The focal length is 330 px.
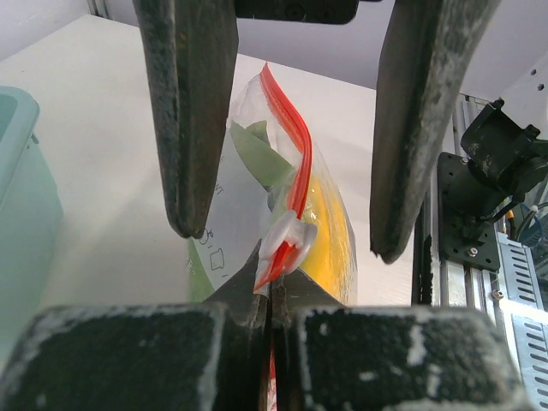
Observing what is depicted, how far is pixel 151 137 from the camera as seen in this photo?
18.94 inches

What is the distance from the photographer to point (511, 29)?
556 mm

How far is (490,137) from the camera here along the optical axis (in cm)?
36.2

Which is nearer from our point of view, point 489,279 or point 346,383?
point 346,383

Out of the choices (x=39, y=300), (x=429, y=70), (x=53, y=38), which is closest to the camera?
(x=429, y=70)

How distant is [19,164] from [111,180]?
0.540 ft

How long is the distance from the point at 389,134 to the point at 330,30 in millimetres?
649

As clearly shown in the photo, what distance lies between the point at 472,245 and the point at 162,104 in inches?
17.52

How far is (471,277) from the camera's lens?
0.395m

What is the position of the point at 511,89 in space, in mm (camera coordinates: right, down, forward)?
(245, -122, 343)

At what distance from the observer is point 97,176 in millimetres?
423

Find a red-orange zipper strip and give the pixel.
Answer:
[302,170]

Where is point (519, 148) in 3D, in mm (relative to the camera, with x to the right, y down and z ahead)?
(247, -58, 335)

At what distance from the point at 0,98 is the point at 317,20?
307 mm

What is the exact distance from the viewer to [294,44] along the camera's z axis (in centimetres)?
66.8

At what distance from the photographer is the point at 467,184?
415mm

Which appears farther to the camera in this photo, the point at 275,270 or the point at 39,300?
the point at 39,300

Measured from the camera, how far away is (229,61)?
97 mm
